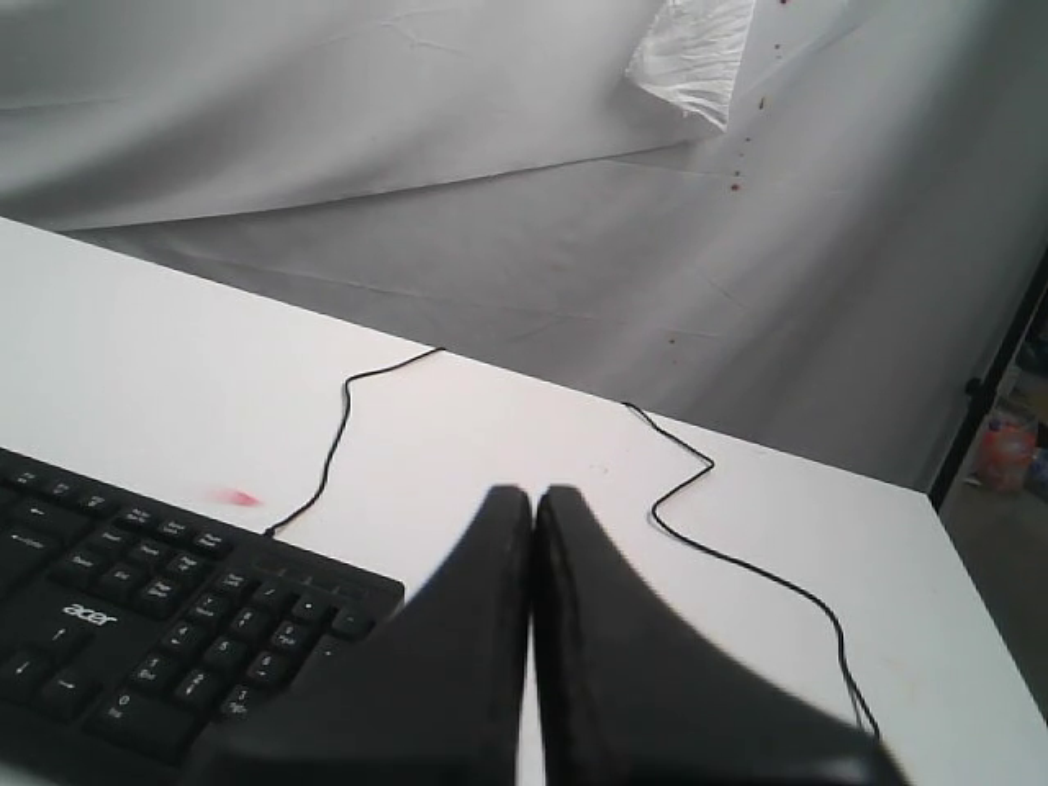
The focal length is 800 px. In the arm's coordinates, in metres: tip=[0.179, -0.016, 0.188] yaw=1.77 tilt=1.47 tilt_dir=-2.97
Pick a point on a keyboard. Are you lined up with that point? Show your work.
Keyboard: at (158, 621)
Where the gripper would land, going straight down: below the picture
Offset right in the picture ~ -0.110 m
Offset up in the picture ~ 0.166 m
Picture right, in the arm's axes = (cos(yaw), sin(yaw)) = (cos(1.77), sin(1.77)) = (-0.198, 0.980)
Picture up, in the arm's axes = (-sin(yaw), cos(yaw)) = (-0.980, -0.198)
Move = offset right * picture right + offset up * picture up = -0.110 * (-0.198, 0.980) + 0.166 * (-0.980, -0.198) = (-0.141, -0.141) m
New position = tip + move = (0.179, -0.016) + (-0.141, -0.141) = (0.038, -0.157) m
Length of the move = sqrt((-0.141)**2 + (-0.141)**2) = 0.199 m
Lined up (within 0.02 m)? 0.199 >= 0.02, so no
